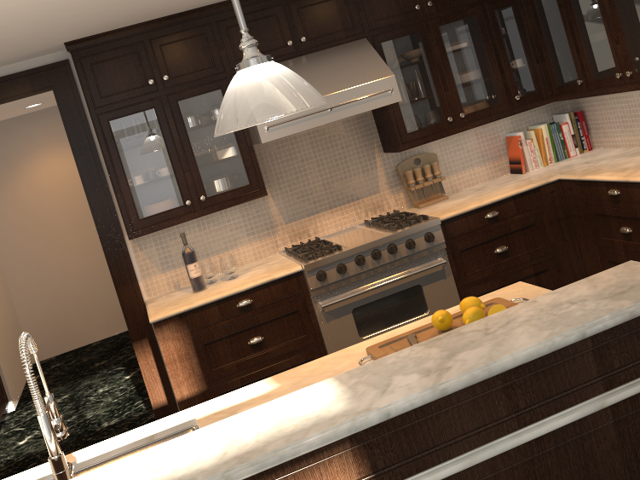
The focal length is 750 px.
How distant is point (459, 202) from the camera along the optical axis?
5.03 meters

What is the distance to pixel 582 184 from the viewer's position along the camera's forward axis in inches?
188

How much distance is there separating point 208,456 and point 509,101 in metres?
3.95

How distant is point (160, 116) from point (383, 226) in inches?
62.1

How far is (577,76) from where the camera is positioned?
4.91m

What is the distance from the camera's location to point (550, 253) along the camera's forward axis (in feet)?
16.4

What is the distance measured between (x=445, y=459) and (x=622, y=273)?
2.61ft

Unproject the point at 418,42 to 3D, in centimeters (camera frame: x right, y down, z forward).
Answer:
(66, -132, 495)

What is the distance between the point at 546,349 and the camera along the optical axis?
6.29 ft

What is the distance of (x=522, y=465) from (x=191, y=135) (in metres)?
3.19

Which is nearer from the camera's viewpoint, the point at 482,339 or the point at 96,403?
the point at 482,339

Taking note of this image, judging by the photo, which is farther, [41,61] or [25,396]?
[25,396]

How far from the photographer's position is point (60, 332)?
8.22 m

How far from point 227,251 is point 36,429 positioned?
7.67ft

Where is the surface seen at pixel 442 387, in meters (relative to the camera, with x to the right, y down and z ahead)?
(0.29, 0.35, 1.86)

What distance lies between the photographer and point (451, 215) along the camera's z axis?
15.6ft

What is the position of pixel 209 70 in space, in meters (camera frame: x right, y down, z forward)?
(-0.69, -1.06, 4.59)

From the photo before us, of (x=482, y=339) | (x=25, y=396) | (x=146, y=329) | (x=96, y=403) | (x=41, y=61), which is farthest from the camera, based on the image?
(x=25, y=396)

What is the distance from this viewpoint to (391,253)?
4.64m

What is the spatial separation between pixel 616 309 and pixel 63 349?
7253 mm

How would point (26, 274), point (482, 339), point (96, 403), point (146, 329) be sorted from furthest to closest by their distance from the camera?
point (26, 274), point (96, 403), point (146, 329), point (482, 339)

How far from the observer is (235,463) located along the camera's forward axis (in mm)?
1765
